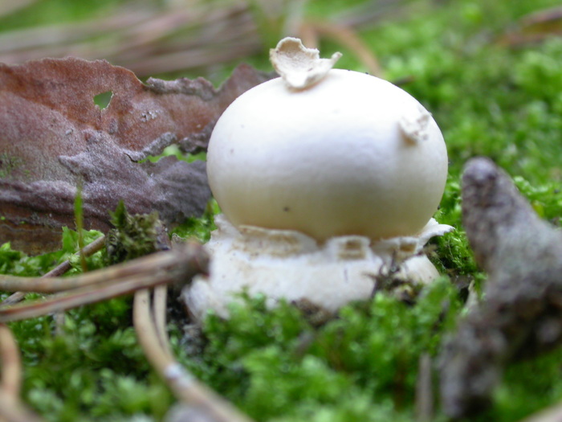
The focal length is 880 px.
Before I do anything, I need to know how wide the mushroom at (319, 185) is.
1.1 inches
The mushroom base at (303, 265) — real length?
1.2 inches
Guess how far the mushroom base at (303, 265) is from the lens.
3.8 inches
